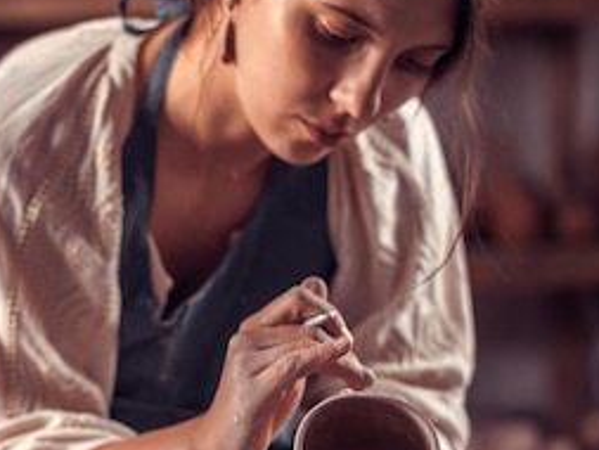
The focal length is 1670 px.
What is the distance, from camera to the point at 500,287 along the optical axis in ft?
11.2

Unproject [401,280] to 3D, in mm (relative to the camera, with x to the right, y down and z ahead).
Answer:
(98, 54, 1620)

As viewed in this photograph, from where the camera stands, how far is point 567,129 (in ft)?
12.4

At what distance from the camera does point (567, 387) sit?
380cm

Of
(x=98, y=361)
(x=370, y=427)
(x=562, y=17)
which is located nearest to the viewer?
(x=370, y=427)

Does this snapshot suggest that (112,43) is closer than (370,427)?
No

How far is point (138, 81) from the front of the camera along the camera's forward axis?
1570 millimetres

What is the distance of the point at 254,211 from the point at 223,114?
0.10 metres

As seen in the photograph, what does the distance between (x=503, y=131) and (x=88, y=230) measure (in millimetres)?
2297

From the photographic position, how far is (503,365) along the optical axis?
3787 millimetres

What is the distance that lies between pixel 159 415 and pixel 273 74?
382 mm

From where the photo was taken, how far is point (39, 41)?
5.37 feet

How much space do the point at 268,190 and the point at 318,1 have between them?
1.03 ft

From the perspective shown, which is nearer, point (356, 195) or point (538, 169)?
point (356, 195)

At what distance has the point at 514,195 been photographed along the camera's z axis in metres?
3.46

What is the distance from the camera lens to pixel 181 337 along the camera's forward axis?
1.56m

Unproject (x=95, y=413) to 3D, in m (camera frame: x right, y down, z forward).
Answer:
(-0.18, 0.17, 1.48)

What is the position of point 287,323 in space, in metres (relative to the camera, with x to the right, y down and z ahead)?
(-0.01, 0.07, 1.20)

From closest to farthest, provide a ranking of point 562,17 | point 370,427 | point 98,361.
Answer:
point 370,427, point 98,361, point 562,17

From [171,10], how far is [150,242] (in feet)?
0.77

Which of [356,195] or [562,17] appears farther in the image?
[562,17]

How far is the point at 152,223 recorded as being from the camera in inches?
61.6

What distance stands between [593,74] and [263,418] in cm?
276
